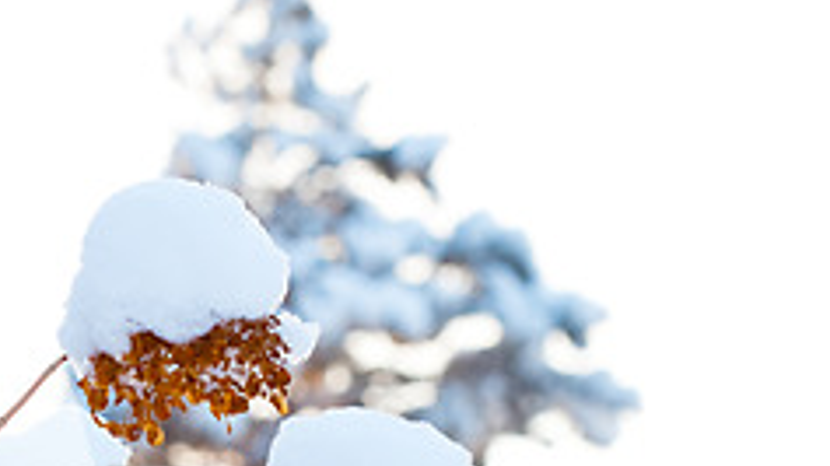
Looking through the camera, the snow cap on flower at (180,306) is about 1.6 m away.
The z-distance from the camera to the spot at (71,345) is 1.6 m.
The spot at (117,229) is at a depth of 1.7 m.
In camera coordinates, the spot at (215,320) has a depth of 1.6 m.
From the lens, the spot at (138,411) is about 1.6 m away.
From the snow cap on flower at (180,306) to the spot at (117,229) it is 0.1 m.
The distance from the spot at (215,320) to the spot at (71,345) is 0.1 m.
